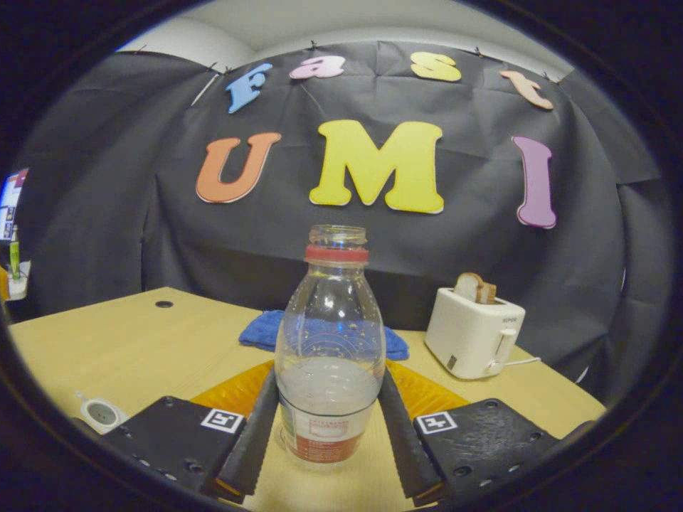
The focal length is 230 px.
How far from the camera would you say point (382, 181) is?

~58.0 cm.

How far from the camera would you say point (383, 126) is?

~58.1 cm.

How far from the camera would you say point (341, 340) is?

~10.1 cm.

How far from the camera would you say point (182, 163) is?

~81.4 cm.

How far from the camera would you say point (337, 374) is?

~9.7 cm.

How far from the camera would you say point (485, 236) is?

~50.6 cm.

